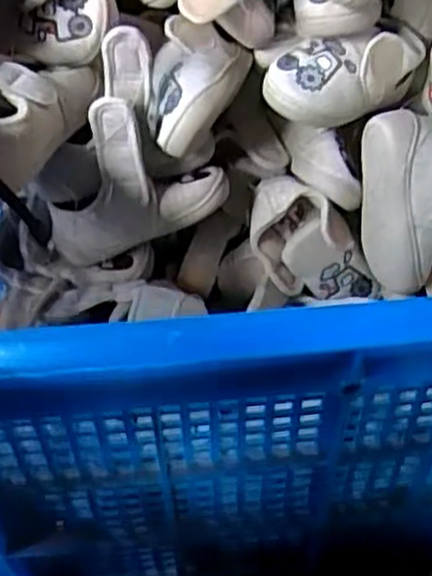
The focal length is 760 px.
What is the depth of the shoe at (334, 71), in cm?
61.5
